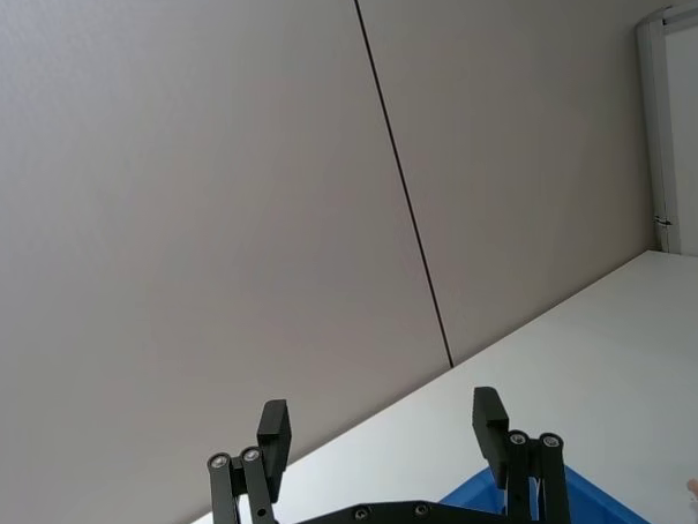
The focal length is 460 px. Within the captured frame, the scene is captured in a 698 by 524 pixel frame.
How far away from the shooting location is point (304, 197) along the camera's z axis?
0.49 metres

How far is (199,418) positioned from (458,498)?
284mm

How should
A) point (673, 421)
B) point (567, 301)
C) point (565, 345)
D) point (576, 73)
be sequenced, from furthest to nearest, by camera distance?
point (567, 301) > point (576, 73) > point (565, 345) > point (673, 421)

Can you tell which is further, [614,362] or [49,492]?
[614,362]

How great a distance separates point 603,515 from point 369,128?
1.338 feet

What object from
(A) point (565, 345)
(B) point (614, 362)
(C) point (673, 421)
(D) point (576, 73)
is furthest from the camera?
(D) point (576, 73)

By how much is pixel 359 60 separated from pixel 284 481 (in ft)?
1.51

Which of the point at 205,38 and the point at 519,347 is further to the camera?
the point at 519,347

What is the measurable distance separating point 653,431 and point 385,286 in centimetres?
30.2

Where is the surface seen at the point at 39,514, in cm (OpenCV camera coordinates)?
(-28.6, 23.3, 42.7)

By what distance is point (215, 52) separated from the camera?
431mm

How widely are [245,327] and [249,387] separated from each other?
6.8cm

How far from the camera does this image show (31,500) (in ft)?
1.39

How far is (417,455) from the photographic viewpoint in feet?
1.55

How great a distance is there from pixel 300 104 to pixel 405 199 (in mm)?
164

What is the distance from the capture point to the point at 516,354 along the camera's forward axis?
0.58 m

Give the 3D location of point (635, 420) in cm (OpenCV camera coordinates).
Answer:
(27.4, 15.2, 42.9)

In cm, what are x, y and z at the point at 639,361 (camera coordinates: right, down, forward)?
(32.8, 11.2, 50.3)

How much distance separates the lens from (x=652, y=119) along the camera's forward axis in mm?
657

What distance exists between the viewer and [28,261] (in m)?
0.40

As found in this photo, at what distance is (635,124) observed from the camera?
67.6 cm

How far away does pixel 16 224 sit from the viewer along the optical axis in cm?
38.8

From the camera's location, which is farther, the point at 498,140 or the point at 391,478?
the point at 498,140
